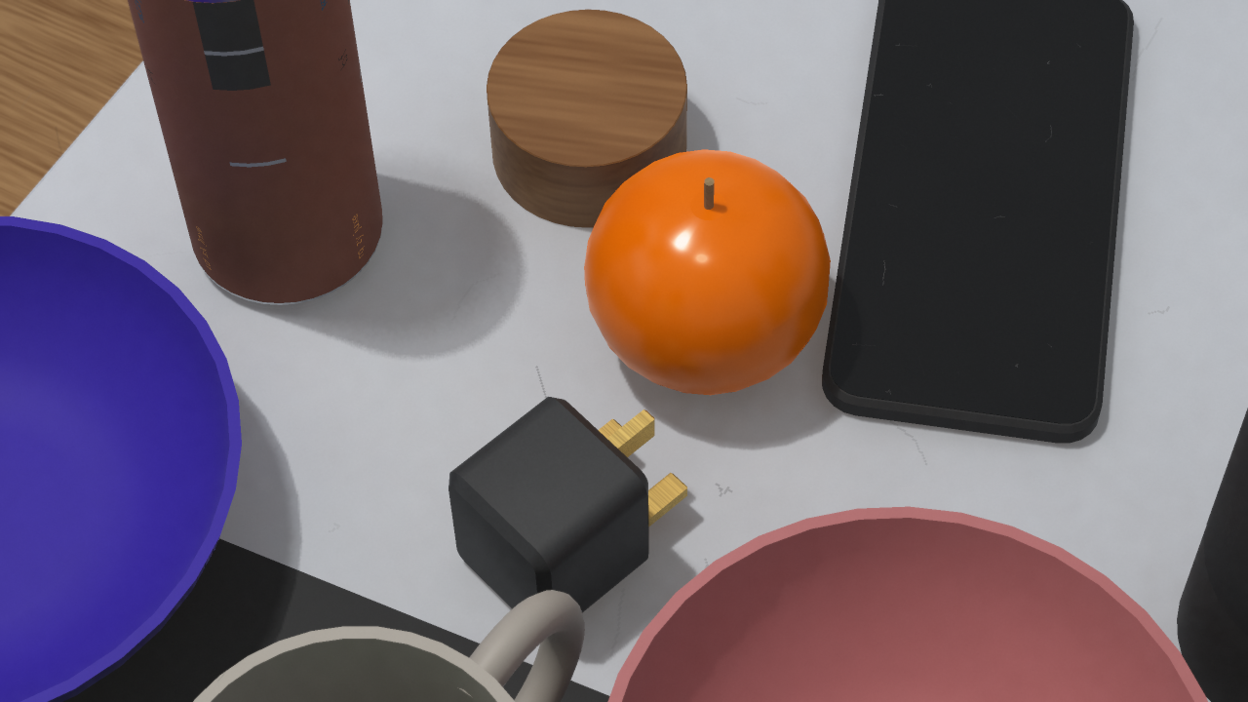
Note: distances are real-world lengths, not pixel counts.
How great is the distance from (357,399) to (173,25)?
0.414ft

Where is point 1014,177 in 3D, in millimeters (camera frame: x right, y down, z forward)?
(108, -48, 725)

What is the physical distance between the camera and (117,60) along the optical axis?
1.691 metres

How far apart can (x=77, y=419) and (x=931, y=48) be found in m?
0.262

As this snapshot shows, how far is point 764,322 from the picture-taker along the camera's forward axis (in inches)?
25.90

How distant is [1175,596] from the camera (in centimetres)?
66.3

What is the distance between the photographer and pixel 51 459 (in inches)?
26.93

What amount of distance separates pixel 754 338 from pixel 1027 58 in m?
0.146

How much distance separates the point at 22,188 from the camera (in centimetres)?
163.6

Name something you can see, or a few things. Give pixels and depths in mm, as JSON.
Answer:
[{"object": "plug", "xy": [558, 505], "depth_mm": 632}]

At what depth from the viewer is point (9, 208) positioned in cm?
162.8

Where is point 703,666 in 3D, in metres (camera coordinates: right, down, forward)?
(0.019, 0.075, 0.620)

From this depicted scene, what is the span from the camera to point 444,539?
0.675 metres

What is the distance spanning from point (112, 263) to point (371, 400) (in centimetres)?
7.7

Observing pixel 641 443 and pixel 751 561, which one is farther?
pixel 641 443

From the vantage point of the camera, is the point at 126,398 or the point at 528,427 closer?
the point at 528,427

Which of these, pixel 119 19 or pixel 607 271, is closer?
pixel 607 271

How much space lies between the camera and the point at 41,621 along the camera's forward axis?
65.8 cm
